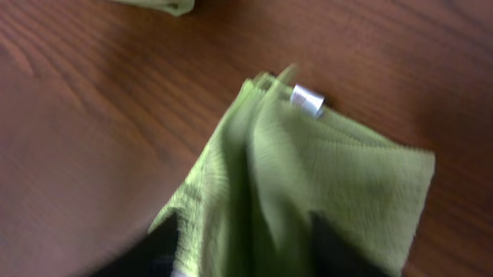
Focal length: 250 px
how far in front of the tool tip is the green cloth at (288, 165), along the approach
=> roughly 7.5cm
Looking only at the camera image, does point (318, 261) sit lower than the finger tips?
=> yes
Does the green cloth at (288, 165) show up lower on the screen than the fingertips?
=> no
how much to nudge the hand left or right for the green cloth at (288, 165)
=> right 3.0cm
